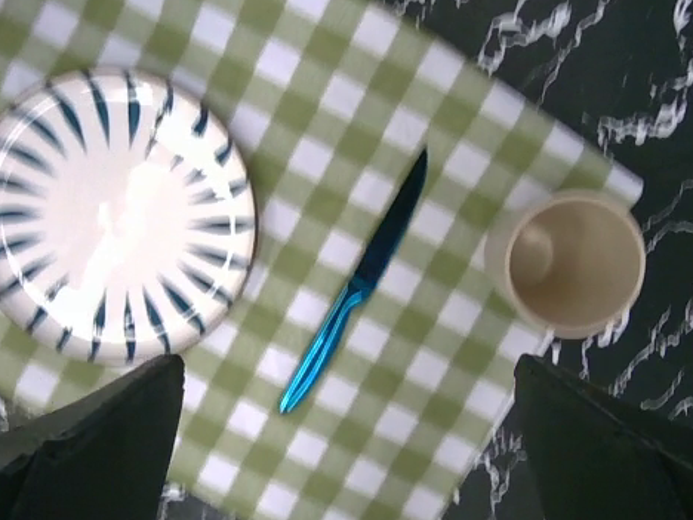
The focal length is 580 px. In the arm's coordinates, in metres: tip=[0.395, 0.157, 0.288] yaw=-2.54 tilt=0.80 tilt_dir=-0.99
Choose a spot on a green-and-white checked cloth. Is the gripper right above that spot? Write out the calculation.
Green-and-white checked cloth: pixel (329, 91)
Spot straight below the gripper: (346, 291)
Error right in the image ≈ -0.009 m
Error up in the image ≈ 0.141 m
Image right, in the arm's axes = (cos(yaw), sin(yaw)) = (cos(-2.54), sin(-2.54)) = (-0.824, -0.566)
Image up, in the arm's axes = (-sin(yaw), cos(yaw)) = (0.566, -0.824)
Move = error right * image right + error up * image up = -0.009 * (-0.824, -0.566) + 0.141 * (0.566, -0.824) = (0.087, -0.111) m
Target = tip + move = (0.395, 0.157) + (0.087, -0.111) = (0.482, 0.046) m
Distance to move = sqrt(0.087^2 + (-0.111)^2) = 0.141 m
Lined up (within 0.02 m)? 0.141 >= 0.02, so no
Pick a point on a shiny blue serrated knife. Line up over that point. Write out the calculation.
Shiny blue serrated knife: pixel (393, 227)
Spot straight below the gripper: (346, 291)
Error right in the image ≈ 0.035 m
Error up in the image ≈ 0.045 m
Image right, in the arm's axes = (cos(yaw), sin(yaw)) = (cos(-2.54), sin(-2.54)) = (-0.824, -0.566)
Image up, in the arm's axes = (-sin(yaw), cos(yaw)) = (0.566, -0.824)
Move = error right * image right + error up * image up = 0.035 * (-0.824, -0.566) + 0.045 * (0.566, -0.824) = (-0.003, -0.057) m
Target = tip + move = (0.395, 0.157) + (-0.003, -0.057) = (0.392, 0.100) m
Distance to move = sqrt((-0.003)^2 + (-0.057)^2) = 0.057 m
Lined up already (within 0.02 m)? 0.057 >= 0.02, so no
